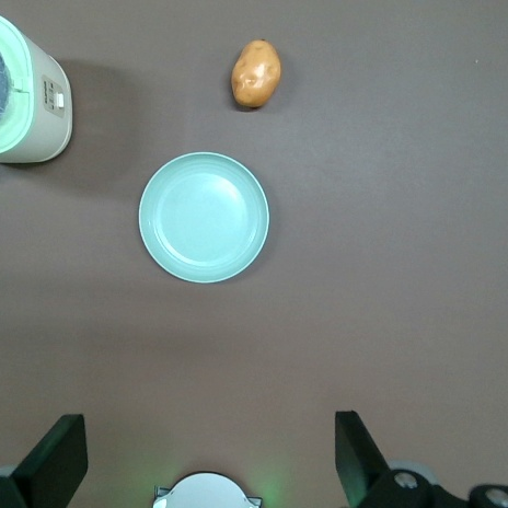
The brown potato: how wide?
A) 11.2 cm
B) 6.6 cm
C) 3.9 cm
D) 2.3 cm
=> B) 6.6 cm
Give the depth of the brown potato relative to the camera.
A) 26.4 cm
B) 281.1 cm
C) 127.8 cm
D) 58.1 cm
=> D) 58.1 cm
